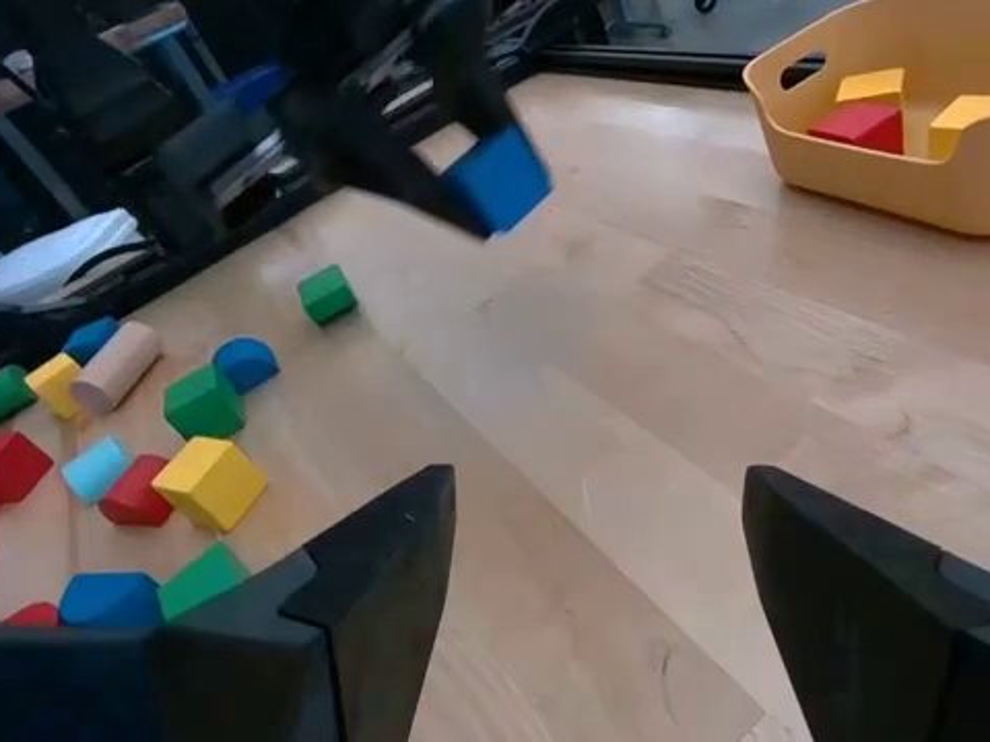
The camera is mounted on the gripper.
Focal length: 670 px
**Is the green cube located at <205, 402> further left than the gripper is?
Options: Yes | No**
Yes

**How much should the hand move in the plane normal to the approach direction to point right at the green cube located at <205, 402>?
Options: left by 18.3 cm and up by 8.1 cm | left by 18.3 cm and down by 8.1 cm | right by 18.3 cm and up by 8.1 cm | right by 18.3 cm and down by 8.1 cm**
left by 18.3 cm and down by 8.1 cm

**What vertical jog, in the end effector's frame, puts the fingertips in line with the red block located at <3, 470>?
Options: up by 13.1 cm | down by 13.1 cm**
down by 13.1 cm

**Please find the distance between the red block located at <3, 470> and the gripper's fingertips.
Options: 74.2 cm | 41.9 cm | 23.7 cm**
41.9 cm

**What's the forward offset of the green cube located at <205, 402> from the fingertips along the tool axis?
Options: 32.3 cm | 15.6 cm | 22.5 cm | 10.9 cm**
22.5 cm

